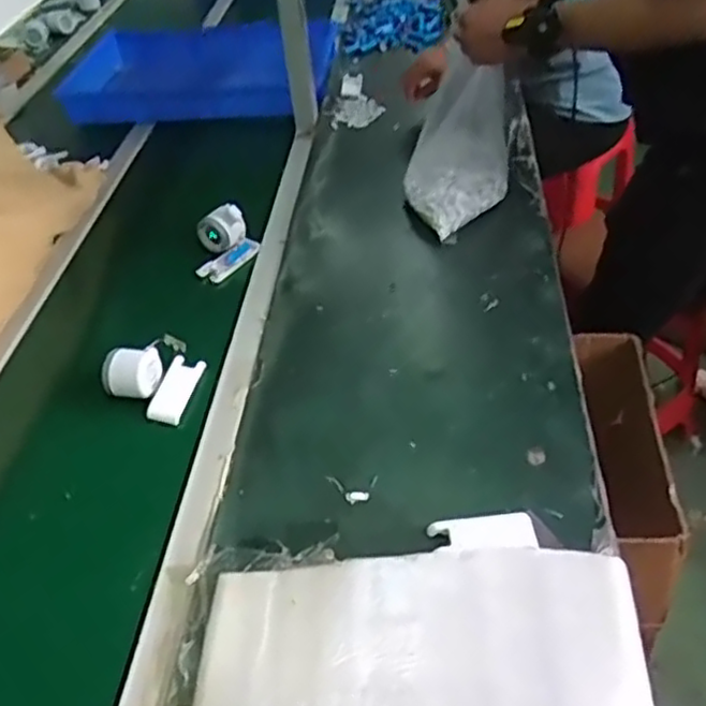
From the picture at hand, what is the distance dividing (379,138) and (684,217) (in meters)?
0.54

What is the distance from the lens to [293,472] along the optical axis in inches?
32.07

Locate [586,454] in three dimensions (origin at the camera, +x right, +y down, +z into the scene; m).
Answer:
(0.252, 0.110, 0.799)

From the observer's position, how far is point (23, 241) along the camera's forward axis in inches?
41.73

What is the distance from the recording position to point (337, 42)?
1.68m

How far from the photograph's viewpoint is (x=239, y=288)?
41.76 inches

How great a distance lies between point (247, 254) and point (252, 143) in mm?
417

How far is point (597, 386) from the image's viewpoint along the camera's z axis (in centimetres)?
123.1

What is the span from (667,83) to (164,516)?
80.2 centimetres

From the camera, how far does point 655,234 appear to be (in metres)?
1.26

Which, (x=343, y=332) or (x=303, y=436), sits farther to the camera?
(x=343, y=332)

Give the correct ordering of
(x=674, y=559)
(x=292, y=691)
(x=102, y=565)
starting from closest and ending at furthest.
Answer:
(x=292, y=691) < (x=102, y=565) < (x=674, y=559)

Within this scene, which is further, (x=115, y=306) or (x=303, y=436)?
(x=115, y=306)

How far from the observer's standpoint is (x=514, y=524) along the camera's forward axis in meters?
0.74

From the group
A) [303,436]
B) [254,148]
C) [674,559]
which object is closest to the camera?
[303,436]

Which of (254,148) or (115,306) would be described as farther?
(254,148)

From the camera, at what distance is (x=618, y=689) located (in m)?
0.62

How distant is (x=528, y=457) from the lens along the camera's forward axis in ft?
2.65

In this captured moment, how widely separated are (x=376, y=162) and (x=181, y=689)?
97.6 cm

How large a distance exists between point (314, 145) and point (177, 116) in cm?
40.1

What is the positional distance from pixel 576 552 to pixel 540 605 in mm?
67

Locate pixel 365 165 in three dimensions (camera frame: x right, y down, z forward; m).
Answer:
(0.023, -0.346, 1.366)

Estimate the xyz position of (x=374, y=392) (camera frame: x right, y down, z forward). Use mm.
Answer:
(26, 47, 890)
